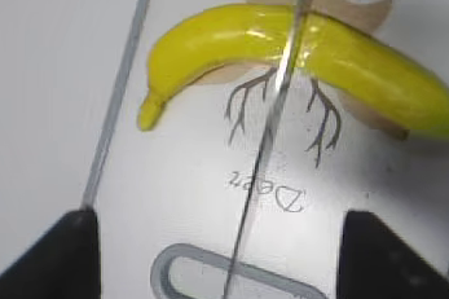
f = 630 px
Q1. What's the z-distance of the banana at pixel (307, 62) from the camera (inches)? Answer in a sentence.
A1. From the viewpoint of this photo, the banana at pixel (307, 62) is 13.4 inches away.

Q2. What lateral offset separates the banana at pixel (307, 62) from the gripper's fingertips (inches)? Answer in a sentence.
A2. To be in line with the banana at pixel (307, 62), the fingertips should slide 2.0 inches right.

